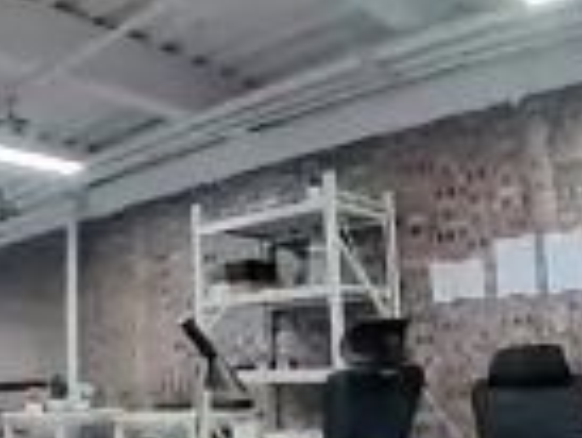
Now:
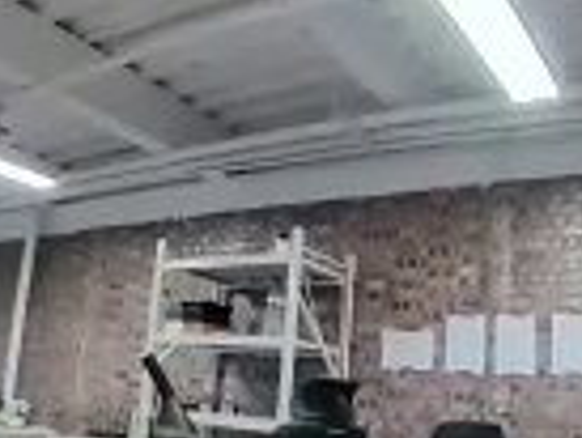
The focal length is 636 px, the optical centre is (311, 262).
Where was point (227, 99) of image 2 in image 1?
[239, 54]
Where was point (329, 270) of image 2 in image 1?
[367, 210]
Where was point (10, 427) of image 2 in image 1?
[78, 412]
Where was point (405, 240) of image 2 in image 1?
[441, 169]
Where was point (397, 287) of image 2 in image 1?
[439, 218]
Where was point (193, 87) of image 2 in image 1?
[203, 47]
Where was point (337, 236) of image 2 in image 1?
[372, 175]
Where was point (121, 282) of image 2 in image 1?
[165, 254]
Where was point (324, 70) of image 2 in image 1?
[332, 8]
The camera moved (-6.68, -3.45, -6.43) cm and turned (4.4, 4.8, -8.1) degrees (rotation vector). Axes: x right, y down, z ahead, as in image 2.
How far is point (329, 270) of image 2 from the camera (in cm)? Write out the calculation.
In image 1: (367, 210)
Lens distortion: small
Without the rotation = (367, 210) rotated by (-4.4, -4.8, 8.1) degrees = (317, 264)
Parallax in x = 317 - 329 = -12 px
Pixels from centre = 317 - 311 = 6 px
Depth = (focal length * move right - pixels from centre * move ahead) / parallax = (636 * (-6.68) - 6 * (-6.43)) / (-12) = (-4248.48 - (-38.58)) / (-12) = -4209.9 / (-12) = 350.8 cm
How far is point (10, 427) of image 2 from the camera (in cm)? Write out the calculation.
In image 1: (78, 412)
Lens distortion: too large to triangulate
Depth ≈ 405.3 cm
